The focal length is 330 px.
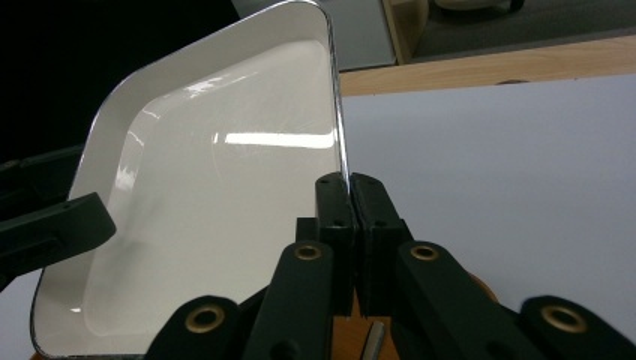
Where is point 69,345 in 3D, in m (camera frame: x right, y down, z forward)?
(-0.118, 0.079, 0.155)

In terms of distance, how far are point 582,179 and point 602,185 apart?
0.037 feet

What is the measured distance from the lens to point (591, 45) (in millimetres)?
348

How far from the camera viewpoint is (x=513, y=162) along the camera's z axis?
26.4 centimetres

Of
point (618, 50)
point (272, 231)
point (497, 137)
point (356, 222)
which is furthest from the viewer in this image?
point (618, 50)

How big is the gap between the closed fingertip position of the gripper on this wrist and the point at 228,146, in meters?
0.10

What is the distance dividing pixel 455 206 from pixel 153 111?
0.23 metres

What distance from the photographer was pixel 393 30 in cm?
136.1

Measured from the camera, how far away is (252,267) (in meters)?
0.14

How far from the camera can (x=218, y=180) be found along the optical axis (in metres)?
0.18

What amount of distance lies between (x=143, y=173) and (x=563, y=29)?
1625 mm

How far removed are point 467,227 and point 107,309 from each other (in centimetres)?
23.7

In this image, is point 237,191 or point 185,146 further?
point 185,146

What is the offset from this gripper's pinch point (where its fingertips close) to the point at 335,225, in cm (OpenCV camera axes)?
(-0.5, 0.4, -3.5)

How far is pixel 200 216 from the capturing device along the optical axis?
17.2 centimetres

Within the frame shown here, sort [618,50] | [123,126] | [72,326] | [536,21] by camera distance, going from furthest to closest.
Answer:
[536,21], [618,50], [123,126], [72,326]

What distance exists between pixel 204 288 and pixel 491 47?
157.3cm

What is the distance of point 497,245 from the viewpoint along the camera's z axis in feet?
0.74

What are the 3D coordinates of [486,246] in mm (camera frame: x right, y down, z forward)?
(118, 47, 227)

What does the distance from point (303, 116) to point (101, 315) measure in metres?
0.15

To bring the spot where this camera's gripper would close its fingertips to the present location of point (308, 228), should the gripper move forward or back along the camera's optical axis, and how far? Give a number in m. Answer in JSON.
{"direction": "back", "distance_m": 0.023}

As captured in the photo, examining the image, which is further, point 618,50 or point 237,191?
point 618,50

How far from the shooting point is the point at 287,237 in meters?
0.14

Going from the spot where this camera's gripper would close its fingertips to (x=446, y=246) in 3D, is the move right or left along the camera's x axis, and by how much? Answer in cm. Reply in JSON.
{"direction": "right", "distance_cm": 8.5}

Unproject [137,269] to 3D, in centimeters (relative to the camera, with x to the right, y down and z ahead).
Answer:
(-9.7, 4.8, 17.5)

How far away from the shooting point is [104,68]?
100.6cm

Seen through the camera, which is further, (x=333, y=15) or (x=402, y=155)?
(x=333, y=15)
